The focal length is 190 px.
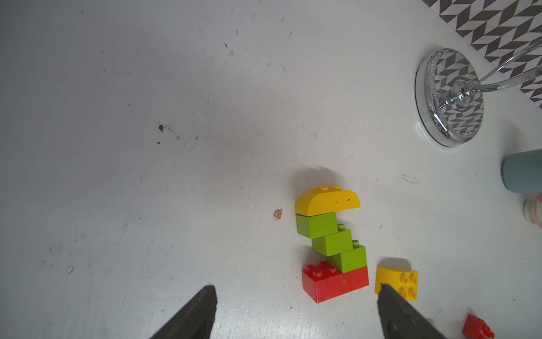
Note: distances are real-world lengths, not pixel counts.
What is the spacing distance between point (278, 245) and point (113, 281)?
0.142 metres

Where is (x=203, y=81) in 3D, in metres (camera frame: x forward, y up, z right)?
(0.191, 0.093, -0.083)

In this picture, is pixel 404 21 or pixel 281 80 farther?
pixel 404 21

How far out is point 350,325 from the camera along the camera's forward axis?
9.04 inches

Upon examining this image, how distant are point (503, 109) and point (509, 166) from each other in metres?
0.126

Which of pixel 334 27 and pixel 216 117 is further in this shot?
pixel 334 27

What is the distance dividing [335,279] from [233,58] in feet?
0.796

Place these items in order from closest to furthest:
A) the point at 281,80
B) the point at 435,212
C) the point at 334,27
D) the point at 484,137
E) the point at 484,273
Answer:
the point at 281,80, the point at 334,27, the point at 435,212, the point at 484,273, the point at 484,137

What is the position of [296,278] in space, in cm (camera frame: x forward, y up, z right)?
(20.9, -10.1, 1.2)

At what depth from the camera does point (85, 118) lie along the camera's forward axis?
155 mm

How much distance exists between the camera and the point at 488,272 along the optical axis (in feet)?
1.117

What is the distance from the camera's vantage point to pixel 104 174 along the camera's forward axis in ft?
0.512

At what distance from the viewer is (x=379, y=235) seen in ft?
0.842

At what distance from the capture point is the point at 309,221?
188 millimetres

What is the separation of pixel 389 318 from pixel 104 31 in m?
0.281

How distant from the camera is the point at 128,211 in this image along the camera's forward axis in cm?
16.0

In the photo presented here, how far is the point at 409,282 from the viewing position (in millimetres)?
243

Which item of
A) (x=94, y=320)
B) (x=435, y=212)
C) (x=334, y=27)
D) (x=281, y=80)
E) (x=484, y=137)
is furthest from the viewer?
(x=484, y=137)

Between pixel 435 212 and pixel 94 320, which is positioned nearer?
pixel 94 320

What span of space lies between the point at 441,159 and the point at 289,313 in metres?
0.329

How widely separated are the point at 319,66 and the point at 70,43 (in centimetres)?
24.1

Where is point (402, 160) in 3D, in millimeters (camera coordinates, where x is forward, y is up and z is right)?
(285, 29, 174)

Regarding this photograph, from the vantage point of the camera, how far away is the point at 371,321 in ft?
0.790
